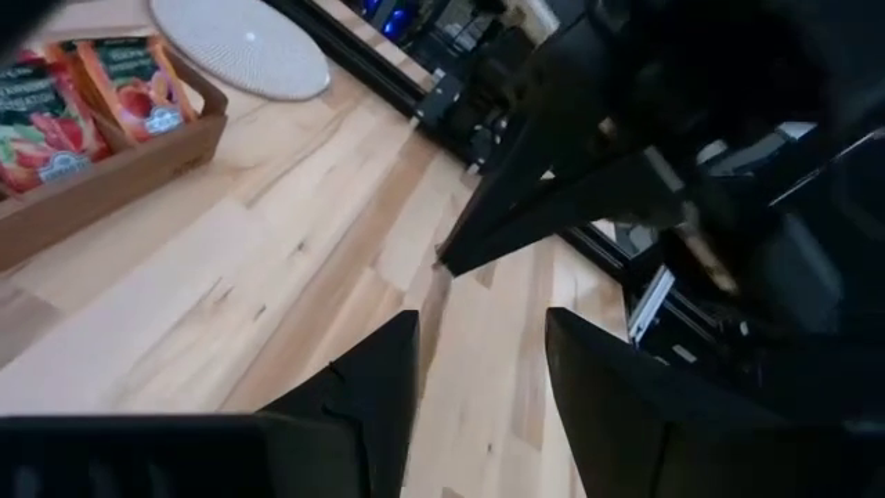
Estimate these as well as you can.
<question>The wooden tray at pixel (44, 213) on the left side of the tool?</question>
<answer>yes</answer>
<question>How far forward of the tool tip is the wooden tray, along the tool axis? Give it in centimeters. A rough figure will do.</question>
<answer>Around 14 centimeters forward.</answer>
